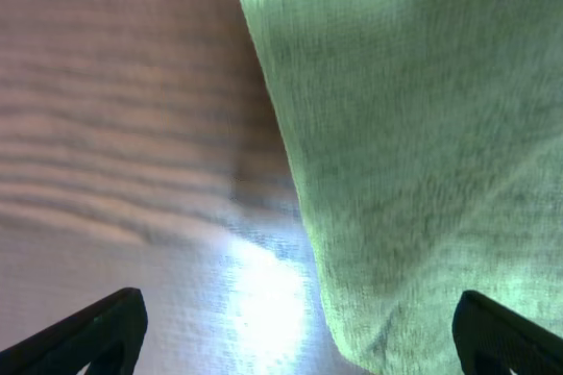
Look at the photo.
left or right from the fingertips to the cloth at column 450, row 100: right
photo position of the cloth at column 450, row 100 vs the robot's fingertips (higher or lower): higher
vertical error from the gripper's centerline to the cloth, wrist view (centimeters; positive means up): 4.6
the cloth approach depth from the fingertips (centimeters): 5.8
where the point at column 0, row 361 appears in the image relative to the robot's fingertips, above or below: below
